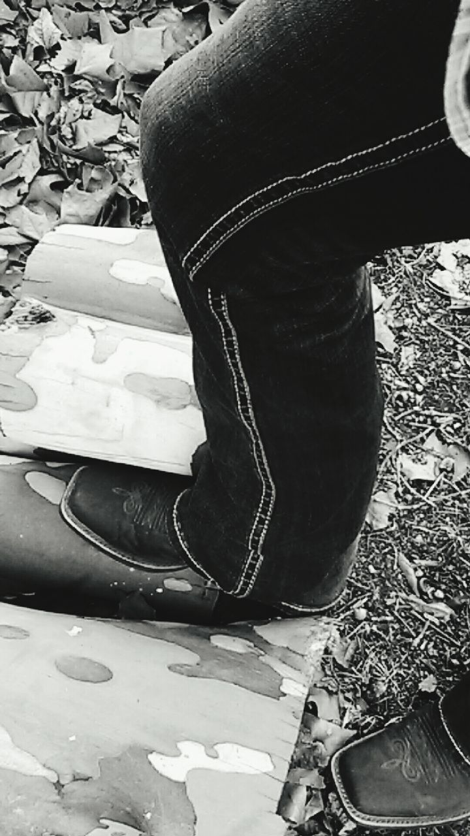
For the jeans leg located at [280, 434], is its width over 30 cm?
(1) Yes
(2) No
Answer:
(2) No
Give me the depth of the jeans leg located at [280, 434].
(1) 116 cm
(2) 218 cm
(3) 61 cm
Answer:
(1) 116 cm
